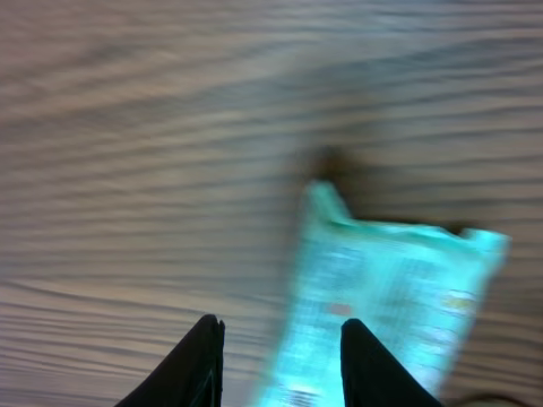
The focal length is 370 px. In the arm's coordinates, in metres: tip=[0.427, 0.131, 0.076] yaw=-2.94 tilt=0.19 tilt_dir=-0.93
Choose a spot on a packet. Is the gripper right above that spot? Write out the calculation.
Packet: at (391, 275)
Where the gripper would land: (304, 252)
Gap right in the picture ≈ 0.035 m
Gap up in the picture ≈ -0.007 m
Picture right, in the arm's axes = (cos(yaw), sin(yaw)) = (cos(-2.94), sin(-2.94)) = (-0.980, -0.200)
Picture up, in the arm's axes = (-sin(yaw), cos(yaw)) = (0.200, -0.980)
Move = gap right * picture right + gap up * picture up = 0.035 * (-0.980, -0.200) + (-0.007) * (0.200, -0.980) = (-0.036, 0.000) m
New position = tip + move = (0.427, 0.131) + (-0.036, 0.000) = (0.391, 0.131) m
Length of the move = sqrt((-0.036)^2 + 0.000^2) = 0.036 m
Lined up (within 0.02 m)? 0.036 >= 0.02, so no
